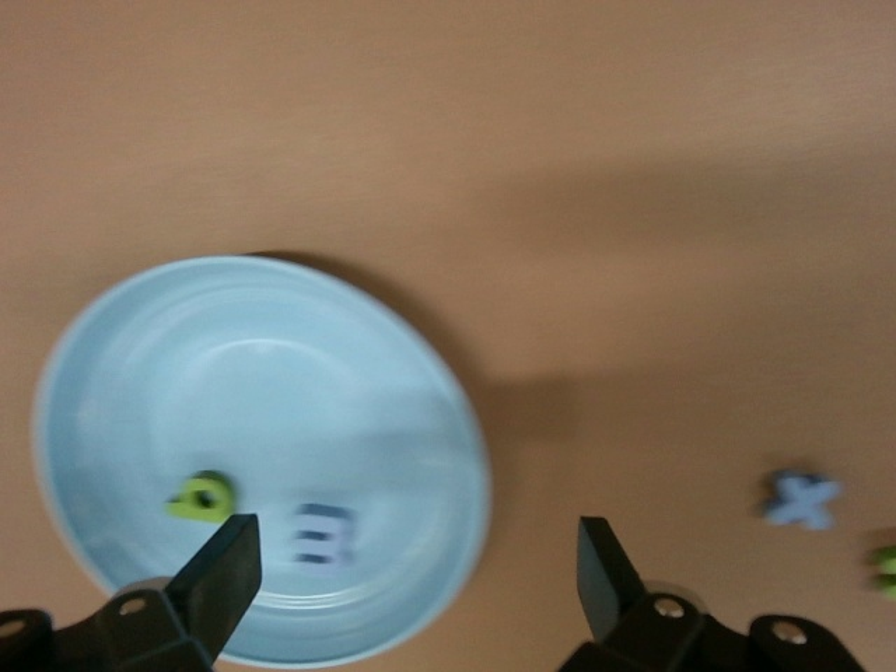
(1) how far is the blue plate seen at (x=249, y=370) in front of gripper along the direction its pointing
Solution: 83 mm ahead.
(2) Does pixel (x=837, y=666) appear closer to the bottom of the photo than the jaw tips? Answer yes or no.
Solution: Yes.
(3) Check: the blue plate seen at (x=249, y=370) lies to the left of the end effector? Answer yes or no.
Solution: yes
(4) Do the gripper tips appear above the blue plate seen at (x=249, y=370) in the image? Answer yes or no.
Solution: No.
